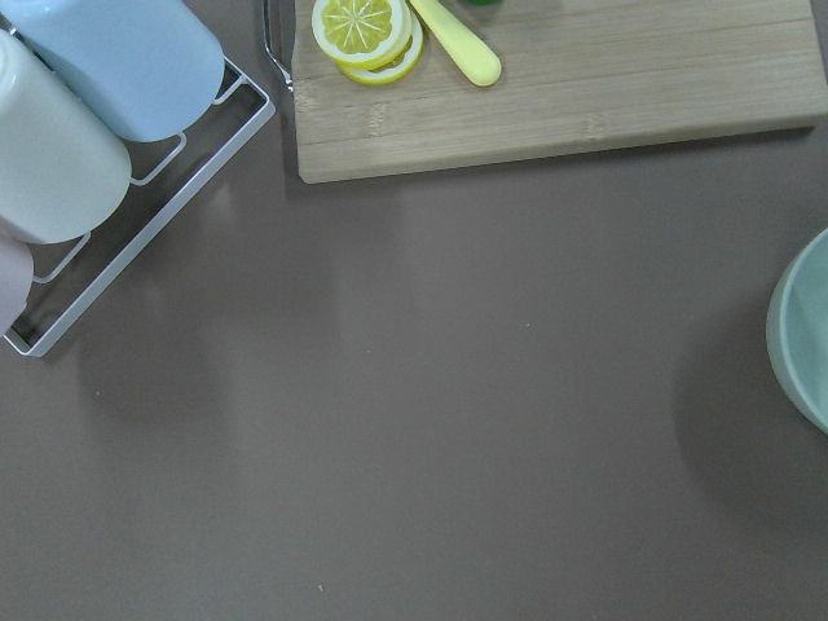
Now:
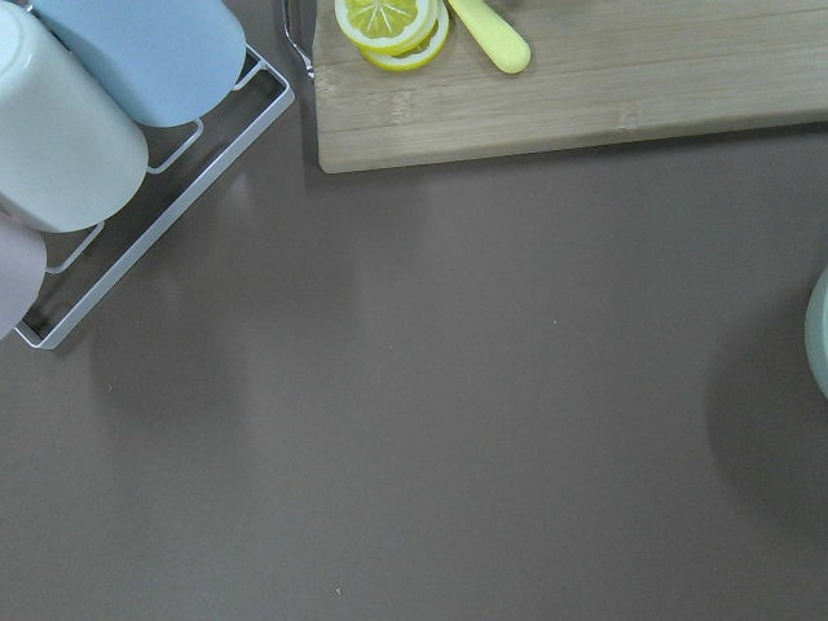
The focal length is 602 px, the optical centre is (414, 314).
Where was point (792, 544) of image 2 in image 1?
[757, 537]
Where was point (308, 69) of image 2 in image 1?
[288, 83]
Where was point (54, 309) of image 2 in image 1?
[43, 318]
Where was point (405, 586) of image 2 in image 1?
[385, 583]
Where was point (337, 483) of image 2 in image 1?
[318, 483]
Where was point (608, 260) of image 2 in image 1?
[579, 265]
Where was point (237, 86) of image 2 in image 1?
[218, 100]
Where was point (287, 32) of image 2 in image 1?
[268, 48]
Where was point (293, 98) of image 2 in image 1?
[273, 111]
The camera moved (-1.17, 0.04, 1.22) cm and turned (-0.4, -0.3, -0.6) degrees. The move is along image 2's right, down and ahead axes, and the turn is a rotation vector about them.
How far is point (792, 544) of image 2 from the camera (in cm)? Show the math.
Match in image 1: (757, 537)
Lens distortion: small
Without the rotation = (757, 537) rotated by (0.4, 0.3, 0.6) degrees = (758, 536)
Parallax in x = 758 - 792 = -34 px
Pixels from centre = 758 - 414 = 344 px
Depth = (focal length × move right - pixels from centre × move ahead) / parallax = (602 × (-1.17) - 344 × 1.22) / (-34) = (-704.34 - 419.68) / (-34) = -1124.02 / (-34) = 33.1 cm
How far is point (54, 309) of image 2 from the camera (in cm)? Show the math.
Match in image 1: (43, 318)
Lens distortion: small
Without the rotation = (43, 318) rotated by (0.4, 0.3, 0.6) degrees = (47, 310)
Parallax in x = 47 - 54 = -7 px, too small to triangulate
Depth by eye ≈ 38.0 cm
